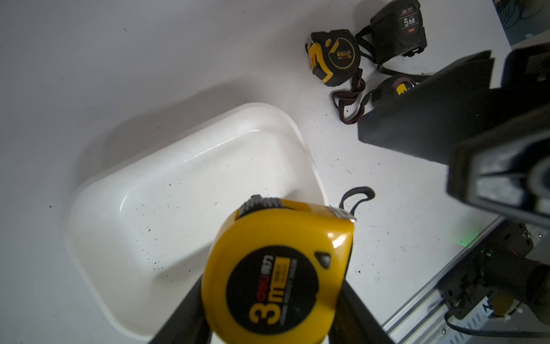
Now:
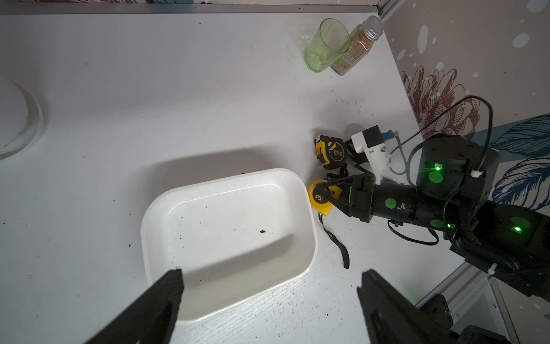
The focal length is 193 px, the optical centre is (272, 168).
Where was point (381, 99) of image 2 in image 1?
out of view
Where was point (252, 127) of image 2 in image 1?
[204, 53]
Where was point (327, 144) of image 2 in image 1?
[325, 44]
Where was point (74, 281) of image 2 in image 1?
[44, 303]
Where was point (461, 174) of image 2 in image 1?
moved
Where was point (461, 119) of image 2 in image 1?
out of view
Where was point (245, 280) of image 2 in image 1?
hidden
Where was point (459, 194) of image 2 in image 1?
moved
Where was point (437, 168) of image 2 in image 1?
moved
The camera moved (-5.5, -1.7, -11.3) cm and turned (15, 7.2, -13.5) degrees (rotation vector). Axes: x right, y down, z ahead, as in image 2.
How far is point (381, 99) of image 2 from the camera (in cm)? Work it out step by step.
In image 1: out of view, so can't triangulate
Depth by eye ~ 52.0 cm
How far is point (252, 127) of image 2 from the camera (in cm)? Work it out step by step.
In image 1: (204, 53)
Lens distortion: small, but non-square pixels can throw off triangulation
Depth by eye ~ 38.6 cm
